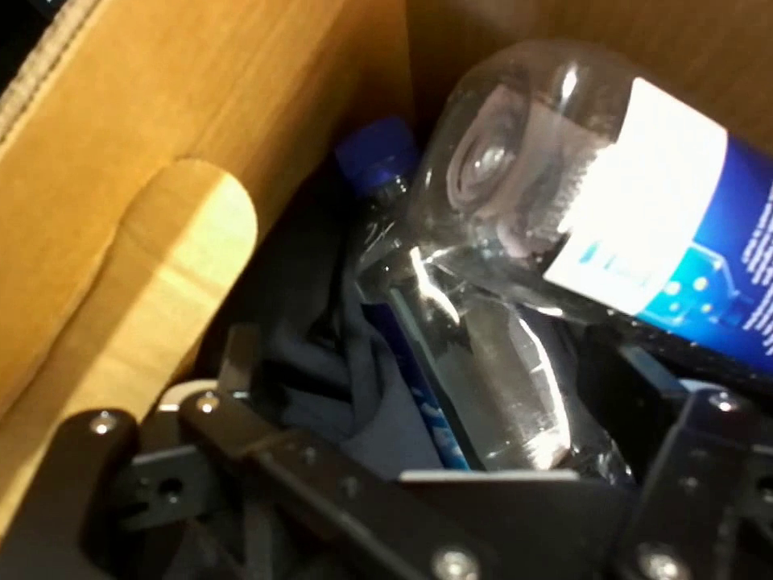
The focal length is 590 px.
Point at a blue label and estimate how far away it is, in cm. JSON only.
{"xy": [672, 217], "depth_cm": 13.7}
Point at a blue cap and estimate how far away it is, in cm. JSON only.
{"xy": [380, 154], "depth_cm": 21.1}
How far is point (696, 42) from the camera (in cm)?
16.3
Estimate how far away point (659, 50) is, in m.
0.173
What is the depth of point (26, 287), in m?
0.125
